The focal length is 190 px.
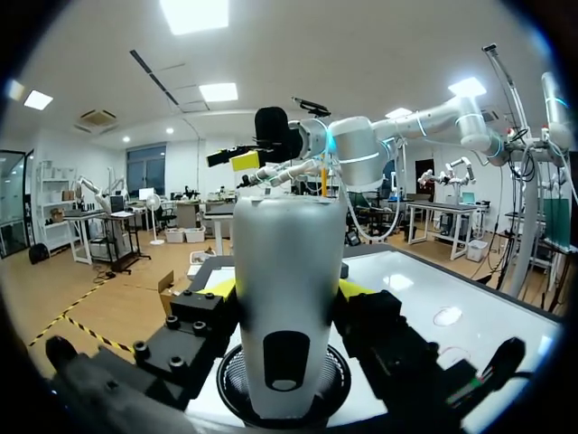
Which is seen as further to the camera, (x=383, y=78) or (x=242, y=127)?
(x=242, y=127)

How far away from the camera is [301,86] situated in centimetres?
259.6

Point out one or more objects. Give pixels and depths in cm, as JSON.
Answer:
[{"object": "probe", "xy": [287, 271], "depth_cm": 8.0}]

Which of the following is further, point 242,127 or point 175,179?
point 175,179

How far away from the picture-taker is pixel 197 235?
3.336m

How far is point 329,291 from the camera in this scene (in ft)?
0.287

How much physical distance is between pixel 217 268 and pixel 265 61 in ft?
8.159

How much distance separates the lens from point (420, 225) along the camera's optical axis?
4.371 m

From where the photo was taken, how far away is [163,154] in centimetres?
457.3

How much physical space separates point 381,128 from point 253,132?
4.600 metres

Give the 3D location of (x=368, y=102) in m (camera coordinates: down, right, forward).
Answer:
(-2.054, 1.522, 2.977)

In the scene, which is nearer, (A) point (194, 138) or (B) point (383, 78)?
(B) point (383, 78)

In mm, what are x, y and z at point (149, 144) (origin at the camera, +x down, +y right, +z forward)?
(-2009, -4195, 4380)

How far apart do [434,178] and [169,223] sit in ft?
19.985

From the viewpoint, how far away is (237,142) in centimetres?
470.7

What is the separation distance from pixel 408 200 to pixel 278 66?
3997 millimetres

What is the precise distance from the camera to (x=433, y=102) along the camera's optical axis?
232.5cm

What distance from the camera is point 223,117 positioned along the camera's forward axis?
3.479 m
